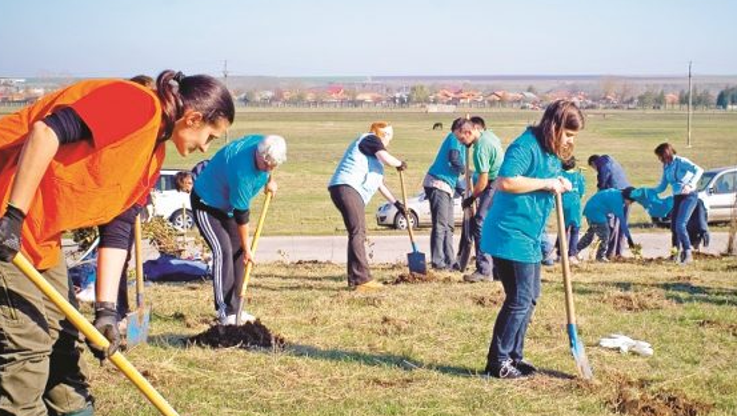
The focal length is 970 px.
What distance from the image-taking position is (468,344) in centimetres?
767

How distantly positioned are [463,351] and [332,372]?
121 cm

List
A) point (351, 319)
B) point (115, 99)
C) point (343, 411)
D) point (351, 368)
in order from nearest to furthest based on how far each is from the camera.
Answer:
point (115, 99), point (343, 411), point (351, 368), point (351, 319)

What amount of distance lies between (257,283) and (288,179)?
24.4m

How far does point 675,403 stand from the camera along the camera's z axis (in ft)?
19.2

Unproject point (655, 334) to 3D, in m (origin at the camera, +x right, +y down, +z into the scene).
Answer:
(2.40, 1.06, 8.06)

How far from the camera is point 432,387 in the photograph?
635cm

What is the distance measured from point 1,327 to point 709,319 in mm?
6526

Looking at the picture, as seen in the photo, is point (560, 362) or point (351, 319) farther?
point (351, 319)

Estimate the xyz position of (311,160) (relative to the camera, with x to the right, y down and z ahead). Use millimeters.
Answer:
(-2611, -2158, 44640)

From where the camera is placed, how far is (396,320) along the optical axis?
8490mm

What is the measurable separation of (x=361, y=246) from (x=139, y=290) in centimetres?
311

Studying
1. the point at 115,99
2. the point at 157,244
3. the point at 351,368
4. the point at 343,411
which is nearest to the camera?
the point at 115,99

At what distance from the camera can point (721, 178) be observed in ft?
72.7

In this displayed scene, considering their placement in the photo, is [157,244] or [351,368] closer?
[351,368]

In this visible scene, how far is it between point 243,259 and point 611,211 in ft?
24.8

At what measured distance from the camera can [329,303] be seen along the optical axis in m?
9.53

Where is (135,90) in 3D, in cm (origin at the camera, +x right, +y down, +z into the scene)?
(-93, -47, 394)

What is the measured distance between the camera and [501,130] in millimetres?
75710

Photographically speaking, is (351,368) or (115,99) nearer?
(115,99)

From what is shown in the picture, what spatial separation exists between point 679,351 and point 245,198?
11.8ft

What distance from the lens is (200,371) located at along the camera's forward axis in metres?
6.73

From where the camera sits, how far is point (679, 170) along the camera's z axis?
549 inches
